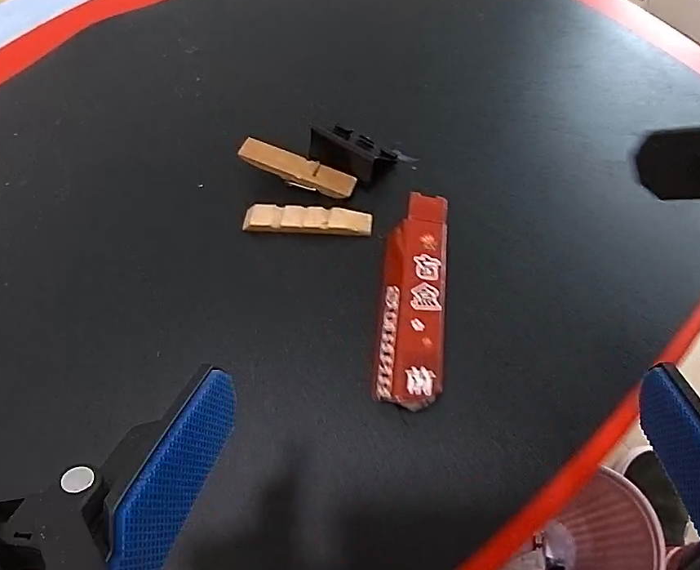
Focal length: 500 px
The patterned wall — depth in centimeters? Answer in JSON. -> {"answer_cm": null}
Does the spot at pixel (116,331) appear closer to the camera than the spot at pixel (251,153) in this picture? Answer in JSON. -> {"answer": true}
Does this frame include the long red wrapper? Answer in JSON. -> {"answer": true}
